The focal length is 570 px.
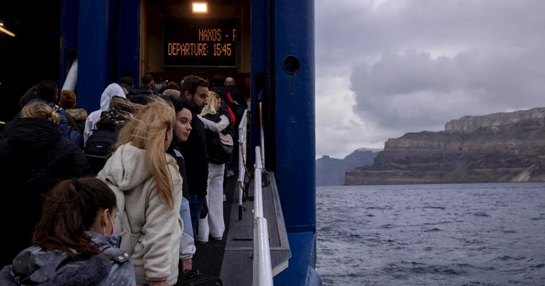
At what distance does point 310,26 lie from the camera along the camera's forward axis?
7645 mm

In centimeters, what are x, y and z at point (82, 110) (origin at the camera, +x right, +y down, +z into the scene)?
(-195, -34, 590)

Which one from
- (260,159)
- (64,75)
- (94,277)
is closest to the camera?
(94,277)

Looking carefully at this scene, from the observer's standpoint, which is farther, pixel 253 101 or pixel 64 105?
pixel 253 101

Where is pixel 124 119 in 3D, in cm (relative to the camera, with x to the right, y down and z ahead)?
(-98, -16, 383)

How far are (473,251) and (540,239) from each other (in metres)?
17.0

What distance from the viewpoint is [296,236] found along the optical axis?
24.3 feet

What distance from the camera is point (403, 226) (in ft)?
247

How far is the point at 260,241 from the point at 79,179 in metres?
0.81

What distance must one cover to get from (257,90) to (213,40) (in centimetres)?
367

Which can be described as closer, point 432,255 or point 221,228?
point 221,228

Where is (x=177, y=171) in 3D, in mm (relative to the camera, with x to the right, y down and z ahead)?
(-452, 135, 2738)

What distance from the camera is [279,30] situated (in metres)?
7.46

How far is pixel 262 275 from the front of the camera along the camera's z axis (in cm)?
197

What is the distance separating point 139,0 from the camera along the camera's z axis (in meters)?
9.22

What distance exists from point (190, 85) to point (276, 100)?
2680 millimetres

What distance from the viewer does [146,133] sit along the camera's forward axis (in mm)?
2654

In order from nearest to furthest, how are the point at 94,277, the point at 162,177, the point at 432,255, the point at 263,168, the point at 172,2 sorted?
the point at 94,277 < the point at 162,177 < the point at 263,168 < the point at 172,2 < the point at 432,255

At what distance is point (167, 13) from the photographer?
12695 millimetres

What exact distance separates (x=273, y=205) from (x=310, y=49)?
2.65 m

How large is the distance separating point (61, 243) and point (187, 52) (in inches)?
417

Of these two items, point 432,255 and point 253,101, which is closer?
point 253,101

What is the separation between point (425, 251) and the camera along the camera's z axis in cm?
5188
